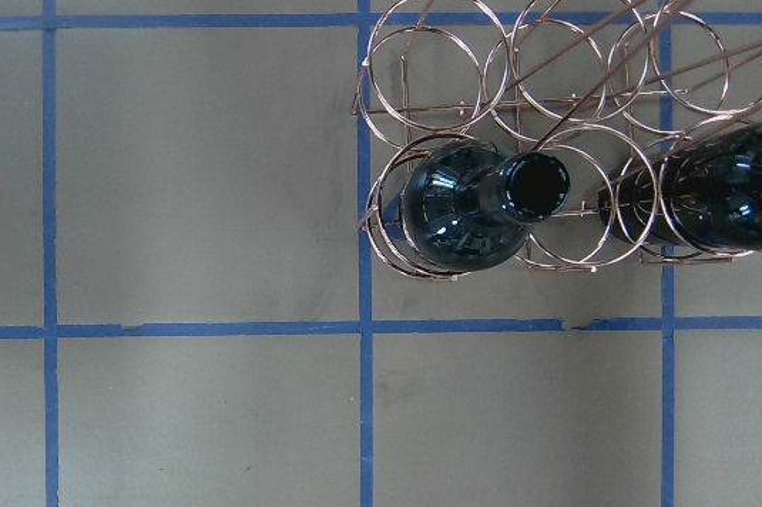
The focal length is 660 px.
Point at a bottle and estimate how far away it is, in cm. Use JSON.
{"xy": [472, 202], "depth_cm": 31.6}
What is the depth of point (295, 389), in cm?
51.5
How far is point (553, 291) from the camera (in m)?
0.516
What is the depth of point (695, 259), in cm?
48.4
